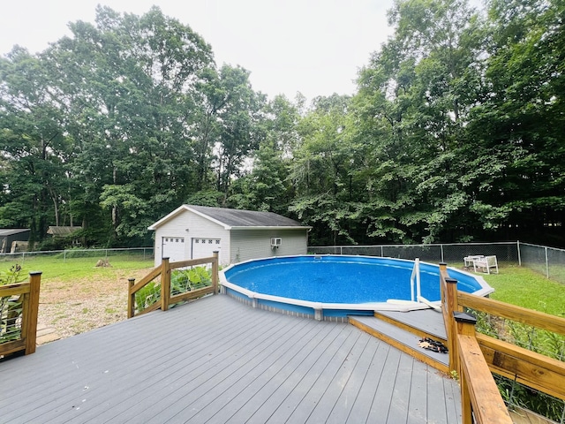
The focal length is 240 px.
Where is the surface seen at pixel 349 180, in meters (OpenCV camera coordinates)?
(4.46, -2.10, 15.76)

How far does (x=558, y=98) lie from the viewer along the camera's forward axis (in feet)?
32.7

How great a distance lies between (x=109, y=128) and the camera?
53.2ft

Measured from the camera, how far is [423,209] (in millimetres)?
12812

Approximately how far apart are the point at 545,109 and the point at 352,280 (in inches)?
451

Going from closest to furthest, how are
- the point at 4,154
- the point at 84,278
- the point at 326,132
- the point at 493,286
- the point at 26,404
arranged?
1. the point at 26,404
2. the point at 493,286
3. the point at 84,278
4. the point at 326,132
5. the point at 4,154

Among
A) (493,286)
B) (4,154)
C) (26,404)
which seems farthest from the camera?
(4,154)

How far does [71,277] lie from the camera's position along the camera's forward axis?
30.1ft

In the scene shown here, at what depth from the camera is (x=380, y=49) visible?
14.6 meters

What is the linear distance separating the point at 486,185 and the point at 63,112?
27829 mm

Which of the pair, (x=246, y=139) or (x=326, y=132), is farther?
(x=246, y=139)

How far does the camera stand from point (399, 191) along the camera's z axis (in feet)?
46.0

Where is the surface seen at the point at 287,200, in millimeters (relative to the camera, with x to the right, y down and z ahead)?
(393, -965, 19078)

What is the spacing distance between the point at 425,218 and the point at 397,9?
12311 mm

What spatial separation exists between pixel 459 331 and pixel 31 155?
27413 millimetres

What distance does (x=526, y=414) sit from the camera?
1908mm

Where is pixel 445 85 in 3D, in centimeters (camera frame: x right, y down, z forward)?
(836, -651, 1209)

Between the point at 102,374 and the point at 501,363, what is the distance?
3503 millimetres

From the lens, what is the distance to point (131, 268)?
37.9ft

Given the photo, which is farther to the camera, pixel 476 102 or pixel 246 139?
pixel 246 139

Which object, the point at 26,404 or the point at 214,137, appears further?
the point at 214,137

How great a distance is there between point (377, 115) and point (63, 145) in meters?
24.2

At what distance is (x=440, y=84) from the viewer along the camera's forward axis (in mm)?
12023
